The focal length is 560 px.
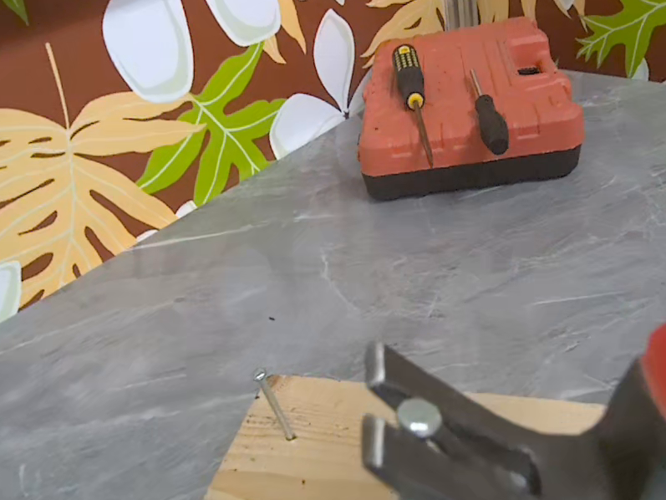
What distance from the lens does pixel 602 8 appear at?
2.171 ft

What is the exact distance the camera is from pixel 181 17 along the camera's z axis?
0.568 metres

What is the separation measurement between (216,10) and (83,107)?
156 millimetres

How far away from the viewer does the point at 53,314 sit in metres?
0.496

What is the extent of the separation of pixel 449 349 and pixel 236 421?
5.52 inches

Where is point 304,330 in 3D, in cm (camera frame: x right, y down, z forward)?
(-1.8, 5.5, 40.3)

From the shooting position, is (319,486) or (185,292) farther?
(185,292)

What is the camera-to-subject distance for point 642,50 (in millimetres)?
647

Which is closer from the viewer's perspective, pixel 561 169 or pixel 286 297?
pixel 286 297

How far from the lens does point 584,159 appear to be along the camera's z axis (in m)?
0.493

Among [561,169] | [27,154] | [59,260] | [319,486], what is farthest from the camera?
[59,260]

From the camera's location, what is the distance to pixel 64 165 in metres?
0.533

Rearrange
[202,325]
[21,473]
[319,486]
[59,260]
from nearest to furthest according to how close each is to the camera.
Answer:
[319,486] → [21,473] → [202,325] → [59,260]

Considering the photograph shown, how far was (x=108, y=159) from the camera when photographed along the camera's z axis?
1.824 feet

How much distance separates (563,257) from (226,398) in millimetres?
254

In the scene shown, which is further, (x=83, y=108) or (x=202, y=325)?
(x=83, y=108)

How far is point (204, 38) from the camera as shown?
587 mm

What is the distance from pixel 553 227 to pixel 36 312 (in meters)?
0.433

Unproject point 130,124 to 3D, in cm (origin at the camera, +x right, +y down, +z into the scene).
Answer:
(-18.4, -10.7, 56.2)

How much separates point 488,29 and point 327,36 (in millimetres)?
186

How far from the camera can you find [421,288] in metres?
0.406

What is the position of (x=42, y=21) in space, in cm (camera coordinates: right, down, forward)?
(-22.8, -16.8, 49.6)

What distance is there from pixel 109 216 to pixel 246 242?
145 millimetres
